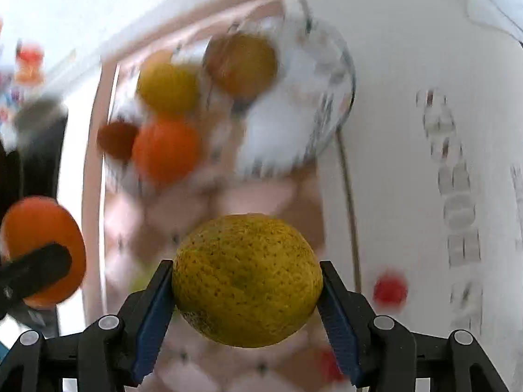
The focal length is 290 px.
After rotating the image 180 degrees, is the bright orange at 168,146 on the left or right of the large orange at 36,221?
left
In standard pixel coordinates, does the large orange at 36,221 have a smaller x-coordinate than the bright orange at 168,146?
yes
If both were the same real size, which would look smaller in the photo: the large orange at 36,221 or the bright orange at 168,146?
the bright orange
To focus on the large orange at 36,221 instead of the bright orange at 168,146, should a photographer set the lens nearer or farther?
nearer
